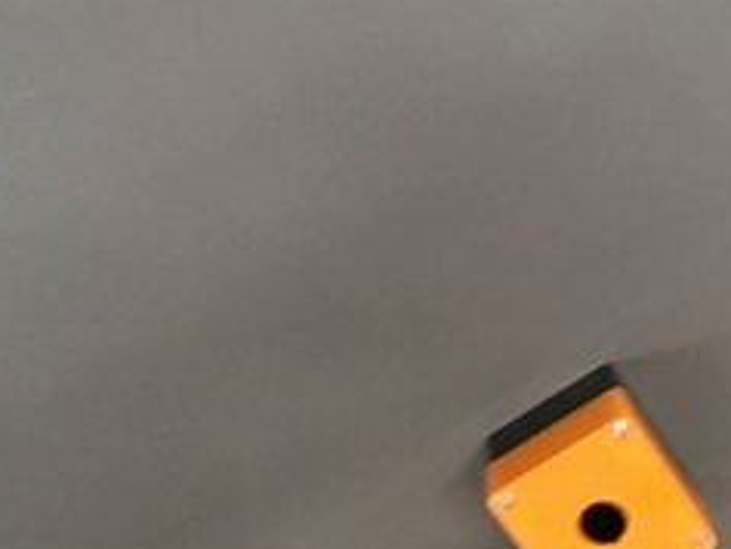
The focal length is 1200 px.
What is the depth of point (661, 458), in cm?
51.9
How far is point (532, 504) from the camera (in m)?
0.514
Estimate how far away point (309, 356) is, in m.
0.555
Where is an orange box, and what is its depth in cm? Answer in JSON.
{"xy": [596, 501], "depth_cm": 51.4}
